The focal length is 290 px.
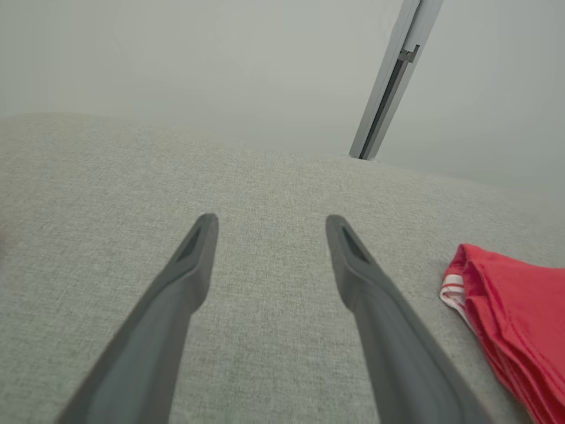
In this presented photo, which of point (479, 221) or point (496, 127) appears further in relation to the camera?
point (496, 127)

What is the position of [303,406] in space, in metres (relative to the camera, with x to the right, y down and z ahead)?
(0.011, 0.096, 0.143)

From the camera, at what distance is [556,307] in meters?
0.173

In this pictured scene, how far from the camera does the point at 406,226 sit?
273 millimetres

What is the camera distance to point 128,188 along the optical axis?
24.9cm

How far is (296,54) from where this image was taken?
1.887ft

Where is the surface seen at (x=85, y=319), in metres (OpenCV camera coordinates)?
(-0.108, 0.059, 0.156)

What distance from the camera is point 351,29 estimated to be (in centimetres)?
55.0

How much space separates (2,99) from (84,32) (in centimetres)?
28.3

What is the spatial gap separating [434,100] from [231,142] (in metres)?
0.516

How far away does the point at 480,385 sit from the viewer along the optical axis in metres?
0.163

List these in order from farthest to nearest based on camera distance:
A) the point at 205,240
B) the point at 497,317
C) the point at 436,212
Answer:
the point at 436,212, the point at 497,317, the point at 205,240

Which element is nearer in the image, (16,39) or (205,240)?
(205,240)

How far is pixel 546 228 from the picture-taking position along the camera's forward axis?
32.9 centimetres

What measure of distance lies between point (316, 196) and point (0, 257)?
248 millimetres

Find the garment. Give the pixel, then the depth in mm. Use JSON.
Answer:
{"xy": [554, 323], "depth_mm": 166}

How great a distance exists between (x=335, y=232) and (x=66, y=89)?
771 millimetres

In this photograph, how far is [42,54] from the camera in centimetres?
56.6
